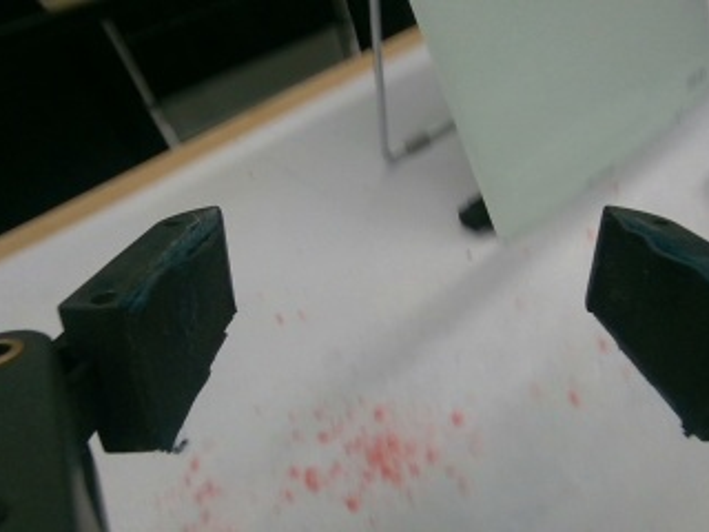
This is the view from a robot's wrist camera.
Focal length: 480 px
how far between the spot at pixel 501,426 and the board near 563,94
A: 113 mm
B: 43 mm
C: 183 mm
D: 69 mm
C

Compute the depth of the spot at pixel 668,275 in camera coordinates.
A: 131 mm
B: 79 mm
B

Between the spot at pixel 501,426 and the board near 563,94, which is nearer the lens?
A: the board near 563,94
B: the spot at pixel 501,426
B

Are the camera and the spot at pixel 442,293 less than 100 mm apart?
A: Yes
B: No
B

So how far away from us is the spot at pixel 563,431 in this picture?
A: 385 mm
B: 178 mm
B

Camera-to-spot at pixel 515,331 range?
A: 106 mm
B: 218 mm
B

